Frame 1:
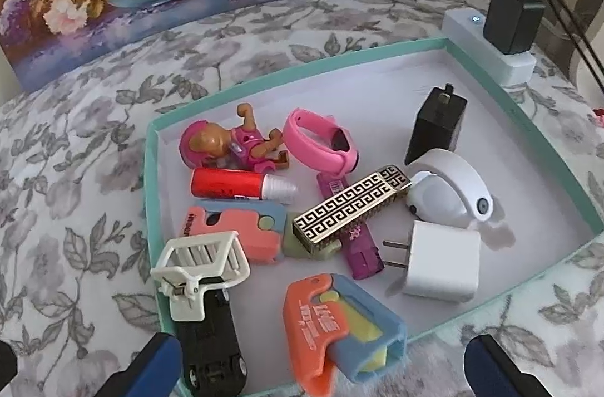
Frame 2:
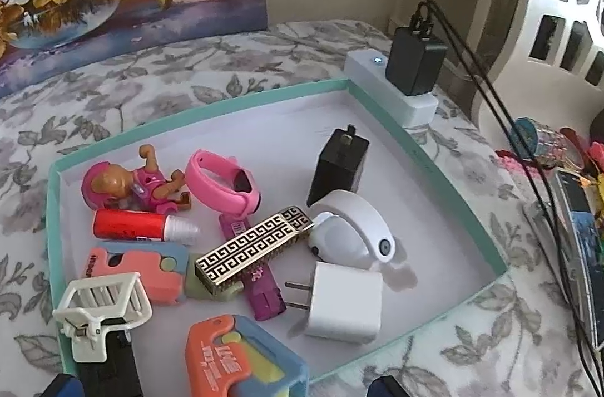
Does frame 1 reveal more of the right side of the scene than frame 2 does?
no
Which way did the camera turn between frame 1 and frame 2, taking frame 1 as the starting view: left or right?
right
